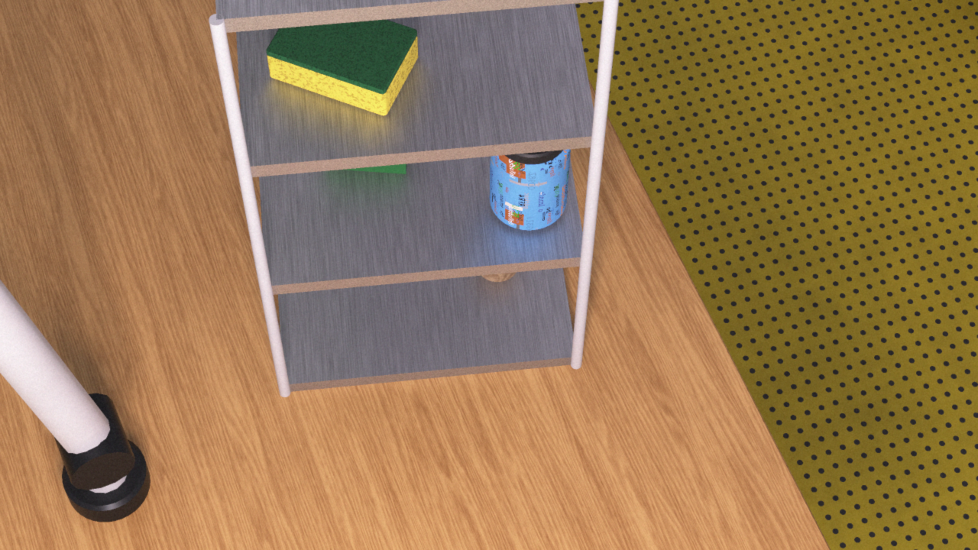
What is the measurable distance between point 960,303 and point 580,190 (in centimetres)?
101.3

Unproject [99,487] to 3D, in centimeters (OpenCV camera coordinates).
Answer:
(-37.7, 20.6, 181.7)

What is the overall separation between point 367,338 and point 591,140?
446 millimetres

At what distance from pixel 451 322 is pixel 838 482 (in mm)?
951

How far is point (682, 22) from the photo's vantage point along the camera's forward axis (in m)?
3.158

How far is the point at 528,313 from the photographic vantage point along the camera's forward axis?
78.16 inches

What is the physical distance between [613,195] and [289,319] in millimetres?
389

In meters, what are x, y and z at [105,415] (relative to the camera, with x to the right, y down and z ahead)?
(-0.368, 0.134, 1.798)

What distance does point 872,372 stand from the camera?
2.812 meters

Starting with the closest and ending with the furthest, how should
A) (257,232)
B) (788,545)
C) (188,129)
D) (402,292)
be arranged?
(257,232)
(788,545)
(402,292)
(188,129)

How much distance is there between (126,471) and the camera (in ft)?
5.953

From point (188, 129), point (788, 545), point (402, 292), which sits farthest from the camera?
point (188, 129)

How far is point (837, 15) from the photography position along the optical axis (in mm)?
3168

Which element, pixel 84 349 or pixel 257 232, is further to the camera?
pixel 84 349

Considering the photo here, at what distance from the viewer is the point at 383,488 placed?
189.7cm

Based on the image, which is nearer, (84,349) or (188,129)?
(84,349)

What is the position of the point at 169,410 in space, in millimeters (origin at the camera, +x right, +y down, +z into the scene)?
(-331, 140, 1941)

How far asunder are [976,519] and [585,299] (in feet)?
3.556

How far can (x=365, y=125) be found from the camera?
1625 millimetres

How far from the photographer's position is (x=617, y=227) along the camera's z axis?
206.2 cm

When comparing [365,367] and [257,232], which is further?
[365,367]

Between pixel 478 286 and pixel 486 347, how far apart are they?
7.6cm

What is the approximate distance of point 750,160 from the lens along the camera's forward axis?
118.55 inches
